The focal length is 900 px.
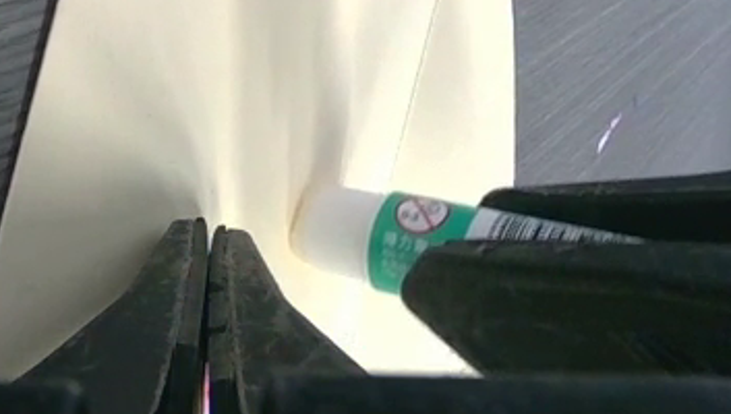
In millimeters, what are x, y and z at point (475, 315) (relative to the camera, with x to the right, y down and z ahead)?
(17, 17, 152)

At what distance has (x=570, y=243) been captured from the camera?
0.149m

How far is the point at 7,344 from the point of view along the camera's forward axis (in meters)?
0.122

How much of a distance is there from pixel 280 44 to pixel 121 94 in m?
0.040

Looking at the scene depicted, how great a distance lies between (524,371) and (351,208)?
4.3 cm

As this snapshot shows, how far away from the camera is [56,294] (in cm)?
12.8

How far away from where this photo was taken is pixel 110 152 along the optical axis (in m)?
0.130

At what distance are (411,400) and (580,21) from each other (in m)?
0.278

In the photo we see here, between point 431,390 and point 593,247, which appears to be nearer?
point 431,390

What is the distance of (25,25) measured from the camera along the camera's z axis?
0.111 metres

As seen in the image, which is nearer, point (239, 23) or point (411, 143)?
point (239, 23)

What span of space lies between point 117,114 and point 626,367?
0.275ft

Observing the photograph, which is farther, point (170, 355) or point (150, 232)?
point (150, 232)

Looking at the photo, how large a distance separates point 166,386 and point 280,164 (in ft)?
0.299

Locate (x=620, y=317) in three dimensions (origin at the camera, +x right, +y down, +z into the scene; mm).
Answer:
(35, 15, 137)

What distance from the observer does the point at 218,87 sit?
0.147m

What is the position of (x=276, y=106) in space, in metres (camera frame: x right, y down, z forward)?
(-0.017, -0.018, 0.163)

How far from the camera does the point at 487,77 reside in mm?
241

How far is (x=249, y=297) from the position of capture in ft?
0.354

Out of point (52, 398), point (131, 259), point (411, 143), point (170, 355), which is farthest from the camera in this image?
point (411, 143)

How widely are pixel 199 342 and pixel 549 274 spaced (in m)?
0.064

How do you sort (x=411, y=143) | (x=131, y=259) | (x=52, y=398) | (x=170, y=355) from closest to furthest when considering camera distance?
1. (x=52, y=398)
2. (x=170, y=355)
3. (x=131, y=259)
4. (x=411, y=143)

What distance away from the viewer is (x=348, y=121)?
0.186 meters
